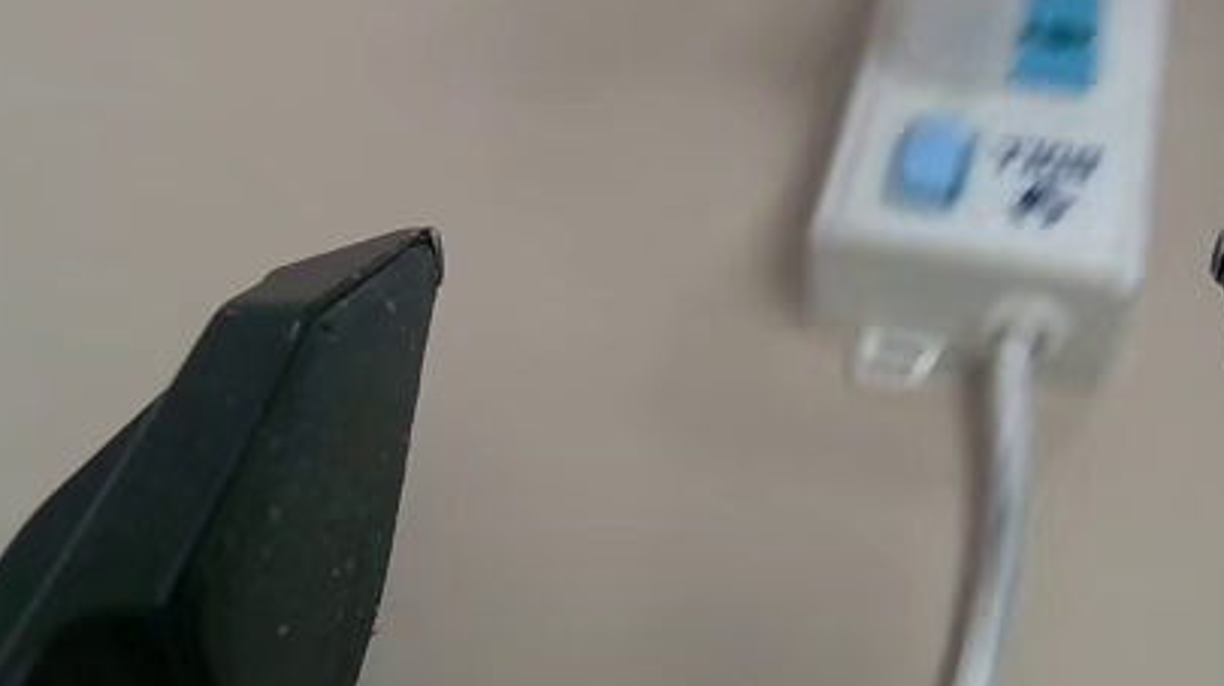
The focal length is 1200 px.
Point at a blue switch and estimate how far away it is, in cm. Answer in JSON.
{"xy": [935, 149], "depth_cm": 21.1}
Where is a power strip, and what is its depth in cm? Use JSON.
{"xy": [989, 182], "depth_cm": 20.8}
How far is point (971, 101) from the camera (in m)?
0.220
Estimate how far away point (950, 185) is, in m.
0.206
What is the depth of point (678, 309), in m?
0.237
